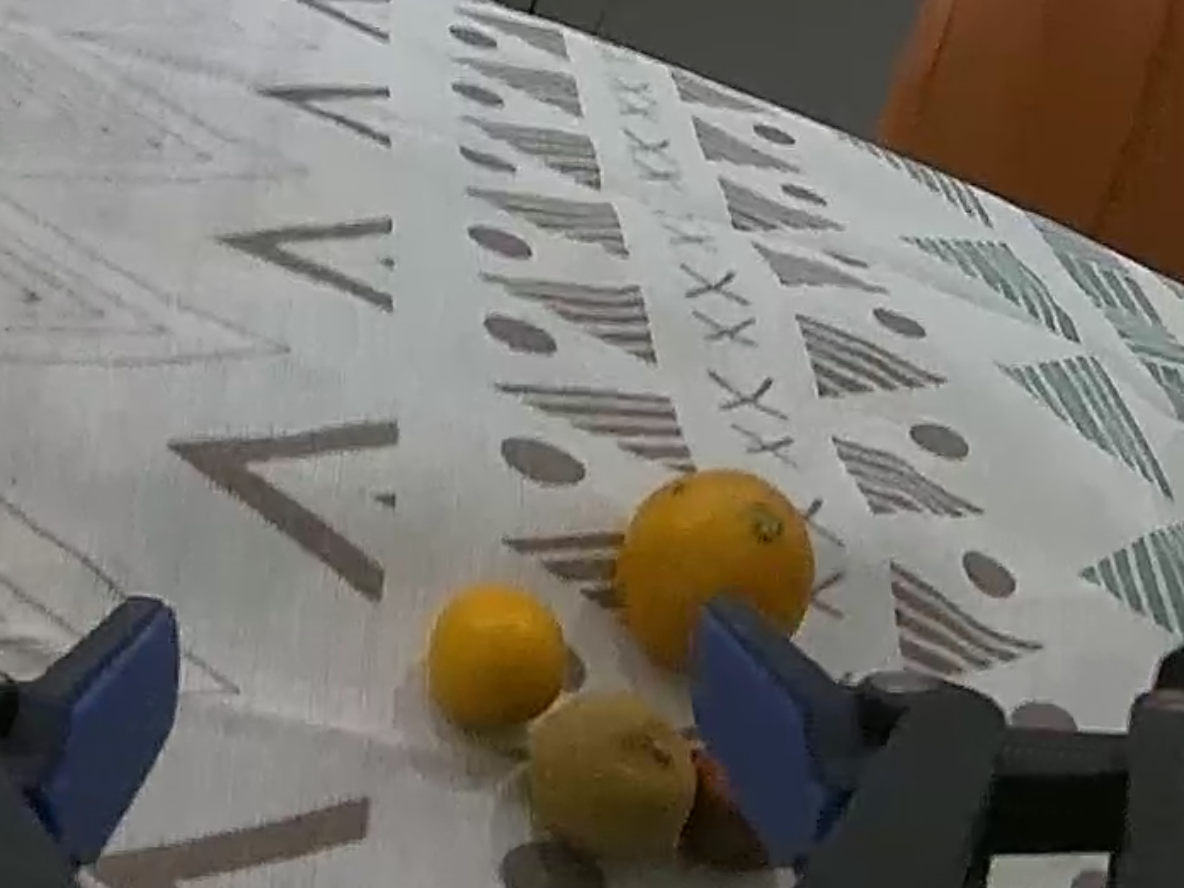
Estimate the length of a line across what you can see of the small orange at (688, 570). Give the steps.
Real span ≈ 3.8 cm
Edges: (616, 595), (807, 531)
Apparent span = √((807 - 616)² + (595 - 531)²) = 201 px
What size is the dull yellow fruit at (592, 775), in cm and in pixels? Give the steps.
Real span ≈ 2.7 cm
Edges: (529, 775), (696, 775)
Apparent span = 696 - 529 = 167 px
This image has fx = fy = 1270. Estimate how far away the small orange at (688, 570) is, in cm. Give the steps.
Distance = focal length · real span / apparent span = 1270 · 3.8 / 201 = 24.0 cm
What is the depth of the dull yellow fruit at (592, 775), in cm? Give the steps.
Distance = focal length · real span / apparent span = 1270 · 2.7 / 167 = 20.5 cm
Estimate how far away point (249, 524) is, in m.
0.23
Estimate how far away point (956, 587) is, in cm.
28.5
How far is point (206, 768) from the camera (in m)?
0.18
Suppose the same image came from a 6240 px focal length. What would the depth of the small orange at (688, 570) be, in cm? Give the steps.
Distance = focal length · real span / apparent span = 6240 · 3.8 / 201 = 118.0 cm
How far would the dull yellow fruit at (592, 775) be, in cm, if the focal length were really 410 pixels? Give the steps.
Distance = focal length · real span / apparent span = 410 · 2.7 / 167 = 6.6 cm
